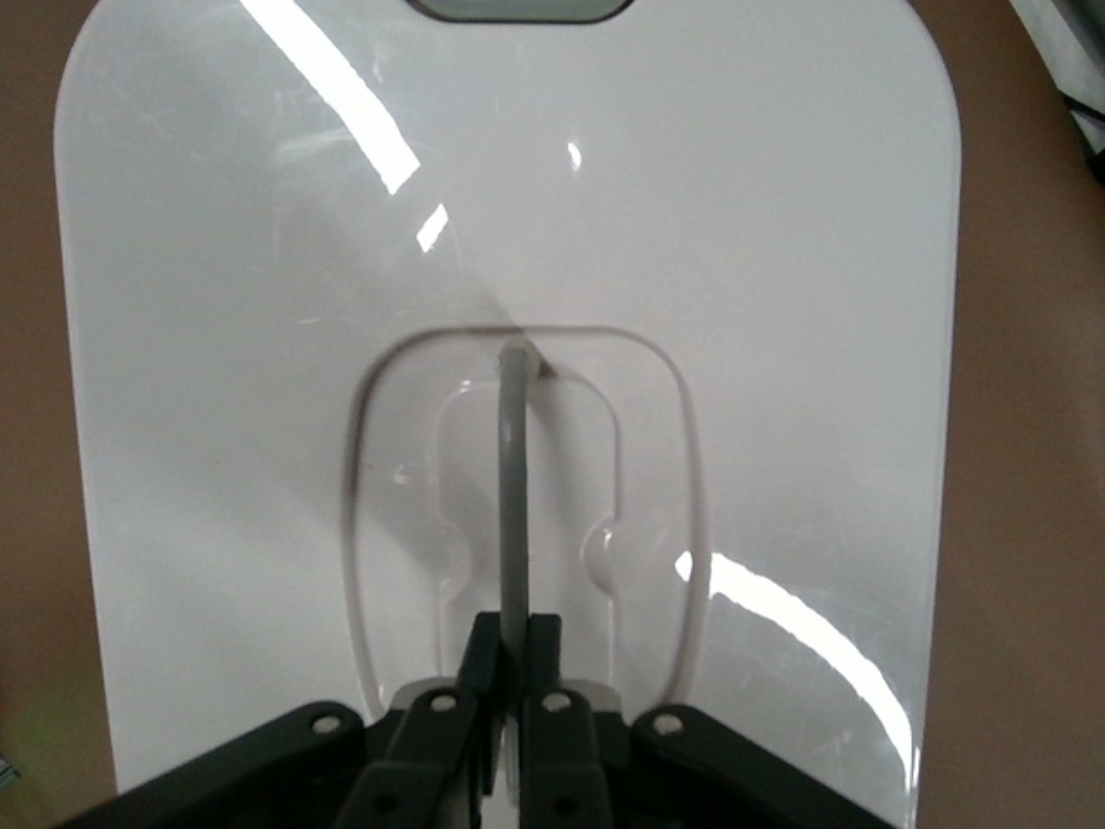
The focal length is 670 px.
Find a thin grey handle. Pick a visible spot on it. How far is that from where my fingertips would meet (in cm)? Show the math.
Where the fingertips would meet: at (515, 675), depth ≈ 16.4 cm
Thin grey handle: at (511, 501), depth ≈ 14.6 cm
Forward = object depth − fingertip depth = 14.6 − 16.4 = -1.8 cm
Right of the fingertips ≈ 0.0 cm
Down from the fingertips ≈ -4.5 cm
Distance = √(forward² + right² + down²) = √((-1.8)² + 0.0² + (-4.5)²) = 4.8 cm
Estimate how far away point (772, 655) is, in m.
0.17
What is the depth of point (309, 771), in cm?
10.4
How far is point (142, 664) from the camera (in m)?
0.16
